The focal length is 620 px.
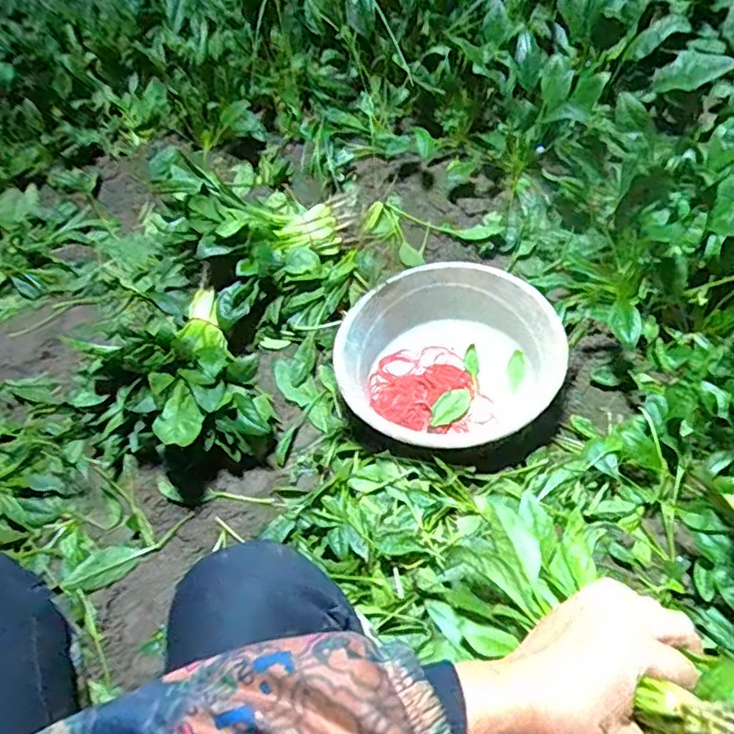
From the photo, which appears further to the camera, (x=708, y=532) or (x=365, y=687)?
(x=708, y=532)

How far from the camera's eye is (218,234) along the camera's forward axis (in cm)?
85.6

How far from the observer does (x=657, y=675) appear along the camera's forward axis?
0.340 metres

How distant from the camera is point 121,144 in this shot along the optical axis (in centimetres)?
121.9

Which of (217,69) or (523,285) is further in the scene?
(217,69)

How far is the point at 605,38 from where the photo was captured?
3.477ft

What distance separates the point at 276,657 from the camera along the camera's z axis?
33.3 centimetres

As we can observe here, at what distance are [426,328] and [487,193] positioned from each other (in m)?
0.330

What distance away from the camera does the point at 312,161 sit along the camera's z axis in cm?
106.3

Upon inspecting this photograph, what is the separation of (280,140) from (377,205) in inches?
10.86

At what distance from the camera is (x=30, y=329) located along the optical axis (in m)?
1.004

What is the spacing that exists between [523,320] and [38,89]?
0.945 m

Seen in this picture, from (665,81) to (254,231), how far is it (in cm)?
75.7

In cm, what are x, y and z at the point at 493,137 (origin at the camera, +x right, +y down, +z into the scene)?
(21.9, -40.0, 107.4)

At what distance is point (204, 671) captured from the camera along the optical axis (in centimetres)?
33.7

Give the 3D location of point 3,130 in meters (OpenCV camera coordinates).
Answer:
(-0.658, -0.429, 1.118)

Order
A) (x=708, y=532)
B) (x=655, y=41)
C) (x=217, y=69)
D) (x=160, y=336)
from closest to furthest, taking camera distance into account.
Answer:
(x=708, y=532) < (x=160, y=336) < (x=655, y=41) < (x=217, y=69)

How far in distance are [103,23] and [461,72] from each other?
0.815m

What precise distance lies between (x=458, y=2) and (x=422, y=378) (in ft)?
2.207

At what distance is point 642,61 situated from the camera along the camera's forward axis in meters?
1.097

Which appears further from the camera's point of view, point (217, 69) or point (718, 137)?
point (217, 69)

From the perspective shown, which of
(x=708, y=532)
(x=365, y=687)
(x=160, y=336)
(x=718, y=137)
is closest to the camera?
(x=365, y=687)

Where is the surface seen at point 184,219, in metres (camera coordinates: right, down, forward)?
(-0.256, -0.207, 0.867)
